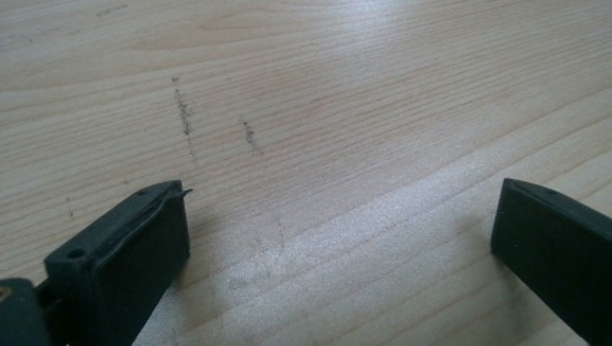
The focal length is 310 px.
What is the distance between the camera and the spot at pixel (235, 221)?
10.1 centimeters
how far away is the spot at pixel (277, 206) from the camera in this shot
10.3 centimeters
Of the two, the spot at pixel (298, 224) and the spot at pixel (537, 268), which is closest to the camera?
the spot at pixel (537, 268)
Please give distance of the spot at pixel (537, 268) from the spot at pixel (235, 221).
8.2 centimeters
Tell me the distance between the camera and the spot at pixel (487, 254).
9.6 centimeters
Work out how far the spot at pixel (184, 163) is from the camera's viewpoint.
11.0 centimeters
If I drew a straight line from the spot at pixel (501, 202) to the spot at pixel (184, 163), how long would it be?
9.9 centimeters
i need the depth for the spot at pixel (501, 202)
8.2 centimeters
